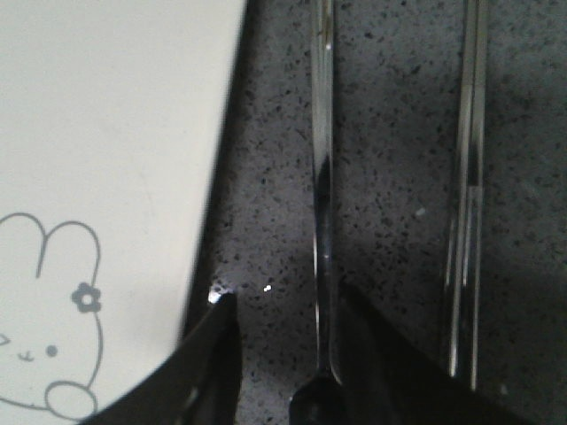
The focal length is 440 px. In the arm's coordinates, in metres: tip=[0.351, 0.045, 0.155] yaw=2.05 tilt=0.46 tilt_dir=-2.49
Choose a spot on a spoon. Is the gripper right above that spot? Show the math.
Spoon: at (317, 403)
Going straight down, the gripper lands at: (301, 300)
Error right in the picture ≈ 0.004 m
Error up in the picture ≈ -0.030 m
Picture right, in the arm's axes = (cos(yaw), sin(yaw)) = (cos(2.05), sin(2.05)) = (-0.461, 0.887)
Picture up, in the arm's axes = (-sin(yaw), cos(yaw)) = (-0.887, -0.461)
Move = error right × picture right + error up × picture up = 0.004 × (-0.461, 0.887) + (-0.030) × (-0.887, -0.461) = (0.025, 0.017) m
New position = tip + move = (0.351, 0.045) + (0.025, 0.017) = (0.376, 0.062) m
Length of the move = √(0.025² + 0.017²) = 0.030 m
Lined up (within 0.02 m)? 0.030 ≥ 0.02, so no
